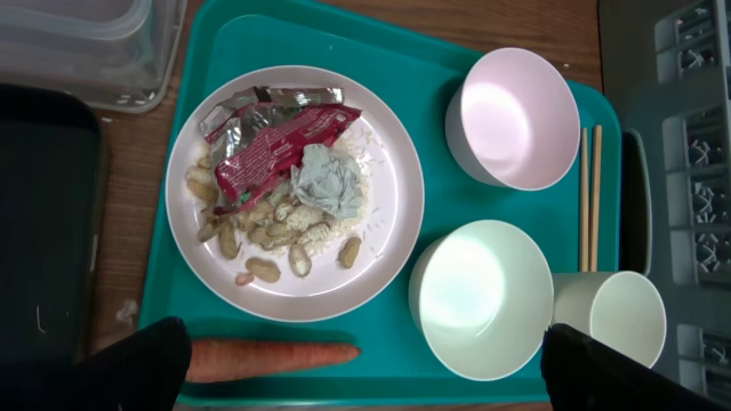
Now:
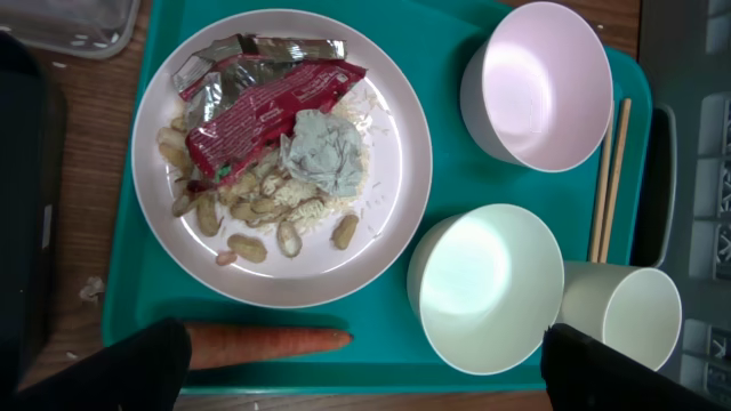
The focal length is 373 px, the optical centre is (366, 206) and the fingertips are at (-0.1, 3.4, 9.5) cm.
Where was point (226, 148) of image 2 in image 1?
[247, 177]
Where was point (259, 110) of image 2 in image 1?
[273, 145]
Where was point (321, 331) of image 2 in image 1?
[331, 345]
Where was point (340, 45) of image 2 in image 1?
[338, 91]
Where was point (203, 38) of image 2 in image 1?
[226, 91]
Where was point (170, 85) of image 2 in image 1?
[197, 130]
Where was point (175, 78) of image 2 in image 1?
[201, 125]
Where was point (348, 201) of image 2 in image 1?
[351, 225]
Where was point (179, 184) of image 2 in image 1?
[204, 214]
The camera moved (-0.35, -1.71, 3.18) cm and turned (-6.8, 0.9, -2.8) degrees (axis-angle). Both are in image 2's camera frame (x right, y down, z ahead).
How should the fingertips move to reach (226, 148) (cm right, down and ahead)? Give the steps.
Match in image 1: (247, 177)
Lens distortion: small
With the camera's turn undone = (247, 177) rotated by (6.8, -0.9, 2.8) degrees = (241, 125)
Shift in y = 125 - 148 = -23 px
Pixels from centre = 125 - 206 = -81 px
Depth = (focal length * move down - pixels from centre * move ahead) / shift = (373 * (-1.71) - (-81) * 3.18) / (-23) = (-637.83 - (-257.58)) / (-23) = -380.25 / (-23) = 16.5 cm
Right of the camera = (x - centre x) * depth / focal length = (226 - 366) * 16.5 / 373 = -6.2 cm
Down from the camera = (y - centre y) * depth / focal length = (148 - 206) * 16.5 / 373 = -2.6 cm
Offset = (right, down, depth) - fingertips = (-6.2, -2.6, 16.5) - (-0.1, 3.4, 9.5) = (-6.1, -6.0, 7.0) cm
Would closing now pinch that exact spot? no
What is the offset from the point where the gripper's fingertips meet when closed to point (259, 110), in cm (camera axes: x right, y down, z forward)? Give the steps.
Match in image 1: (273, 145)
Lens distortion: small, but the parallax is too slight for a reliable depth
Depth ≈ 18.0 cm
Right of the camera = (x - centre x) * depth / focal length = (259 - 366) * 18.0 / 373 = -5.2 cm
Down from the camera = (y - centre y) * depth / focal length = (110 - 206) * 18.0 / 373 = -4.6 cm
Offset = (right, down, depth) - fingertips = (-5.2, -4.6, 18.0) - (-0.1, 3.4, 9.5) = (-5.1, -8.0, 8.5) cm
Would closing now pinch that exact spot? no
